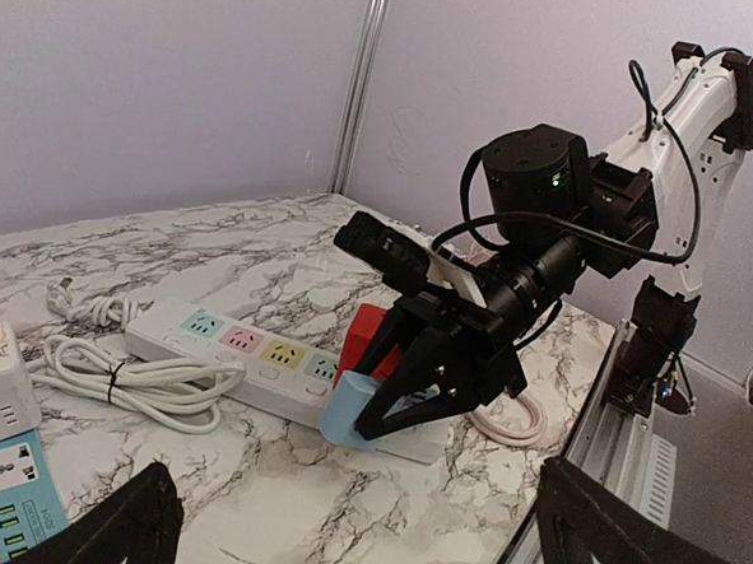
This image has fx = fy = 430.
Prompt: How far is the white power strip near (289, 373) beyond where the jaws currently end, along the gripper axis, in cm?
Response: 22.4 centimetres

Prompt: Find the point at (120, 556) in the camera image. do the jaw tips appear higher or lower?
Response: Higher

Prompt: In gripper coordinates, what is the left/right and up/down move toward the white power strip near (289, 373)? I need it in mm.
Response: Left 56 millimetres, down 144 millimetres

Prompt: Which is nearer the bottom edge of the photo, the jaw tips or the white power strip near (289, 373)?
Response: The jaw tips

